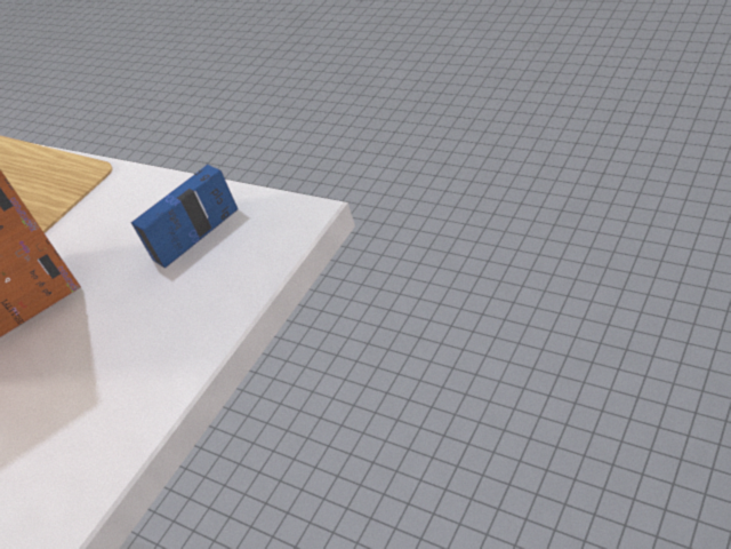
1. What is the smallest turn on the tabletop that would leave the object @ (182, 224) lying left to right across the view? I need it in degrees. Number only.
47
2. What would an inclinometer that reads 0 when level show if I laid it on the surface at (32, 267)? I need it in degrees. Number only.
90
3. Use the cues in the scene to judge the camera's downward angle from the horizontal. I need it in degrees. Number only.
43
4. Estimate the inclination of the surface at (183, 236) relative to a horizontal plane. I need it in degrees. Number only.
90
